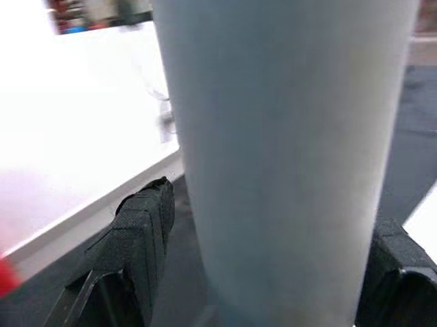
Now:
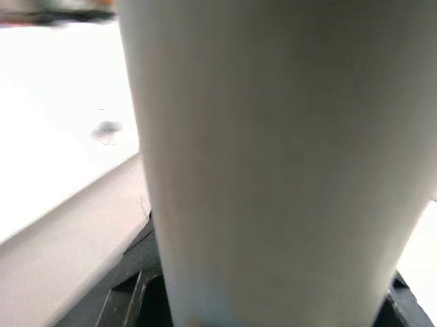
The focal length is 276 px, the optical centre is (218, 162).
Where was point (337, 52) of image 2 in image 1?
out of view
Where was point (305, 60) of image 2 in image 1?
out of view
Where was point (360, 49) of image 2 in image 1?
out of view
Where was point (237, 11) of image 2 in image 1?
out of view
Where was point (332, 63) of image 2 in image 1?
out of view
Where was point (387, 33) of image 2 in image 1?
out of view
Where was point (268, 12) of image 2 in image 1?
out of view
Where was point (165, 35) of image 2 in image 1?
out of view
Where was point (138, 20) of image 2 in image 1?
out of view
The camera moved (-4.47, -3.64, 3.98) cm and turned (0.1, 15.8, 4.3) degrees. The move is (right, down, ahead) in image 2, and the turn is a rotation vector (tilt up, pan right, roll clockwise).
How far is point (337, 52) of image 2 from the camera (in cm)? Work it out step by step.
Same point in image 1: out of view, so can't triangulate
Estimated depth ≈ 3.7 cm
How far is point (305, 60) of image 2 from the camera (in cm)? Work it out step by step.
Same point in image 1: out of view, so can't triangulate
Estimated depth ≈ 3.7 cm
